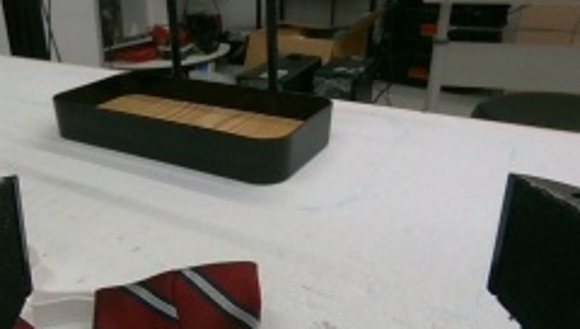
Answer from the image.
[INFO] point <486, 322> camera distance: 0.213m
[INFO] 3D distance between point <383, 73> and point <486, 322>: 2.603m
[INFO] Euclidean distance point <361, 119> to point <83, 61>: 2.251m
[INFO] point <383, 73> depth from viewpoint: 2.738m
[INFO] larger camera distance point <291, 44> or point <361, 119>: point <291, 44>
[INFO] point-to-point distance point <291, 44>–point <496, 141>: 2.346m
